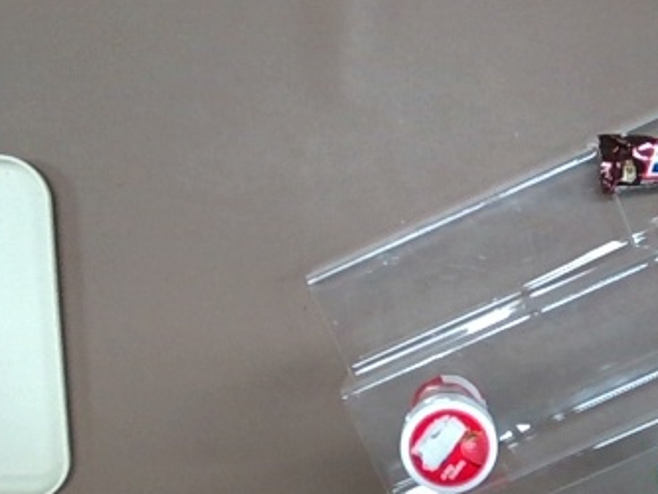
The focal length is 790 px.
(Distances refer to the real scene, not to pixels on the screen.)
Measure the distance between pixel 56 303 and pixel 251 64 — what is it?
0.733ft

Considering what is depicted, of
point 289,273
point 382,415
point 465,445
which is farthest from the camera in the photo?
point 289,273

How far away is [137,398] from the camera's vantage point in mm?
603

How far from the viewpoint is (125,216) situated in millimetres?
601

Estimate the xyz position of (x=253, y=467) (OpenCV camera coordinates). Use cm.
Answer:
(-5.7, 16.6, 59.2)

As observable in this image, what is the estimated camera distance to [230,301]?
590mm

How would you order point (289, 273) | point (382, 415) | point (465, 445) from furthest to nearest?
point (289, 273)
point (382, 415)
point (465, 445)

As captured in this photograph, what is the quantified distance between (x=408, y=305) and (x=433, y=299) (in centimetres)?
1.9

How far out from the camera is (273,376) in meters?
0.587

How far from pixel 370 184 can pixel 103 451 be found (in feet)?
0.923

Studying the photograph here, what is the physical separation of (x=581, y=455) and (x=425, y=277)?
16.7cm

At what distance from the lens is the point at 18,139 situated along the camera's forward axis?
612 mm

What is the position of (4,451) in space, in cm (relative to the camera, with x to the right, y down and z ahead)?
(-23.8, 15.4, 62.1)

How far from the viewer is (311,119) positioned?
577 millimetres

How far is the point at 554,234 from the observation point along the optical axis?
1.797 feet

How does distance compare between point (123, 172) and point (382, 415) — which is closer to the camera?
point (382, 415)

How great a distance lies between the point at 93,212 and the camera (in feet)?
1.985

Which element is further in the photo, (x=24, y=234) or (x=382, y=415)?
(x=24, y=234)

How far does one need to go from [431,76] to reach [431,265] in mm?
133

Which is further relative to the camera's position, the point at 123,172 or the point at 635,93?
the point at 123,172

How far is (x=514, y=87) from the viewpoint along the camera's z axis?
0.553 metres

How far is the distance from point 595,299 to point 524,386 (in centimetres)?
8.2

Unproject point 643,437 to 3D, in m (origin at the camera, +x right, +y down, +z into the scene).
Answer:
(0.210, 0.127, 0.494)
